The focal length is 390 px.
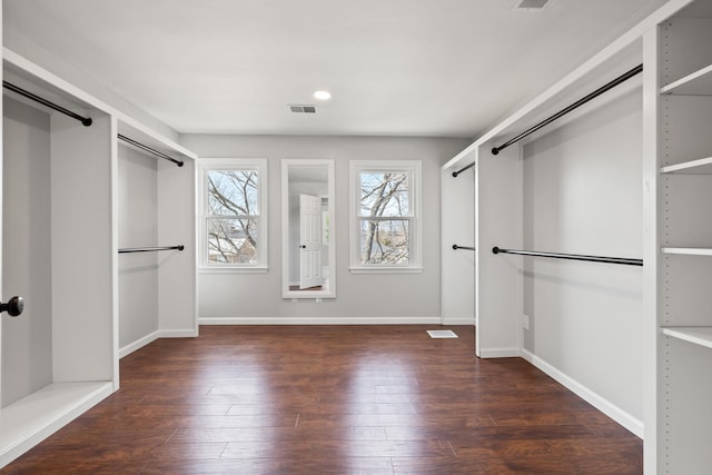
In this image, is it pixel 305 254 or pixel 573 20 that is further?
pixel 305 254

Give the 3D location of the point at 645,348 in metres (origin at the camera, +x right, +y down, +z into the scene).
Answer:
(1.19, 0.46, 1.60)

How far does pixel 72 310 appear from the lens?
2.69 m

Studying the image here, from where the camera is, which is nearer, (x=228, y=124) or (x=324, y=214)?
(x=228, y=124)

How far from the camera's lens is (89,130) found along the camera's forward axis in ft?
8.89

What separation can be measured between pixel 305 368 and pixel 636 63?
3027 mm

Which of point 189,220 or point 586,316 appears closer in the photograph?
point 586,316

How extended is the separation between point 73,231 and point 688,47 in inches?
138

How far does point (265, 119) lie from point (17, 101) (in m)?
2.18

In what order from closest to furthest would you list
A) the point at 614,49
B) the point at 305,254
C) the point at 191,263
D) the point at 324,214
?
the point at 614,49
the point at 191,263
the point at 305,254
the point at 324,214

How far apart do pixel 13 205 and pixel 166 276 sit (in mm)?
2074

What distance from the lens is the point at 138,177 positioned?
403 cm

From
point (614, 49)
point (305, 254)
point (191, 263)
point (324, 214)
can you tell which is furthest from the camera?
point (324, 214)

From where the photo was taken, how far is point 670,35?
1513 millimetres

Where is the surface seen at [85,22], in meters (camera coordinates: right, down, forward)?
(-1.63, -1.29, 2.35)

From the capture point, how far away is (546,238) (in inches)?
125

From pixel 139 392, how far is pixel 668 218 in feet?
10.8

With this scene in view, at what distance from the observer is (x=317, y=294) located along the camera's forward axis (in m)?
5.00

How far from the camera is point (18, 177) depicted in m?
2.44

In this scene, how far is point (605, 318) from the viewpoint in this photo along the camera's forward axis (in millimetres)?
2484

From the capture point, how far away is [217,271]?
16.2 ft

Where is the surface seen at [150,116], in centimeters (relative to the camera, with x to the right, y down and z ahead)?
(-217, -128, 413)

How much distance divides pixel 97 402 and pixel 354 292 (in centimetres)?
297
